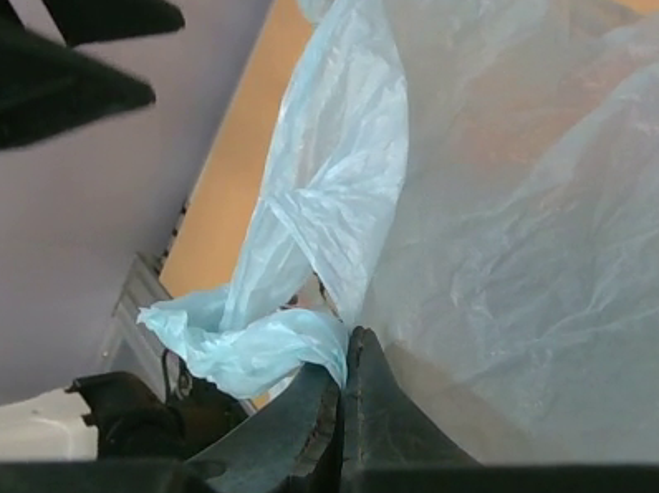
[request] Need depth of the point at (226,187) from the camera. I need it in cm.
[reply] 71.6 cm
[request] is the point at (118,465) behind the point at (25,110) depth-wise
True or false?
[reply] false
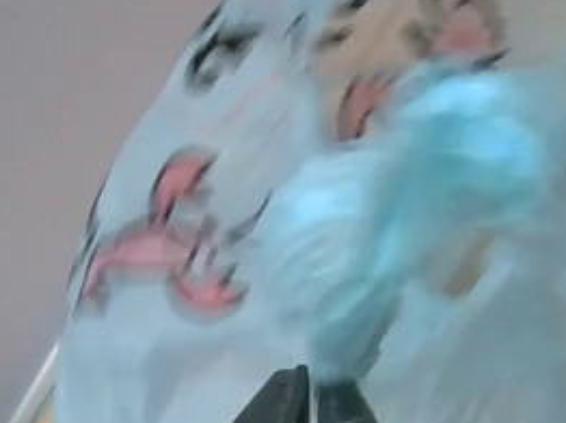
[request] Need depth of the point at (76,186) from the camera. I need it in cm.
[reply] 69.0 cm
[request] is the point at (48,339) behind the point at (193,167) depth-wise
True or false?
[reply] true
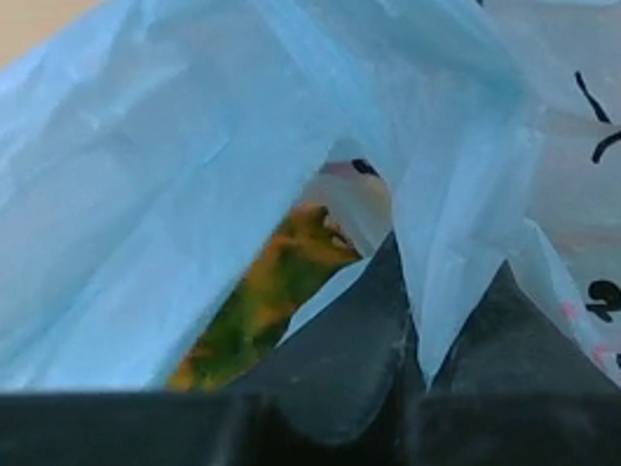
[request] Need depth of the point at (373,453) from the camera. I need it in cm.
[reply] 5.2 cm
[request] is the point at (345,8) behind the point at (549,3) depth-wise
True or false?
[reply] false
